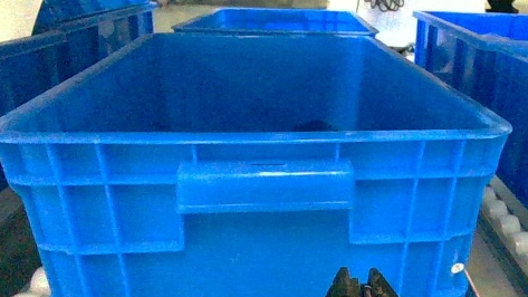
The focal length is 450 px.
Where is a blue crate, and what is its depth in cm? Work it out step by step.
Position in the image: (265, 165)
Endpoints: (23, 198), (496, 167)
Size in the image = √((496 - 23)² + (198 - 167)²) = 474 px
Actual size ≈ 29.3 cm
Distance = focal length × actual size / size in the image = 450 × 29.3 / 474 = 27.8 cm
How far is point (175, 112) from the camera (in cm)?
64.7
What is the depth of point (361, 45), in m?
0.657
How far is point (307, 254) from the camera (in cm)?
30.1
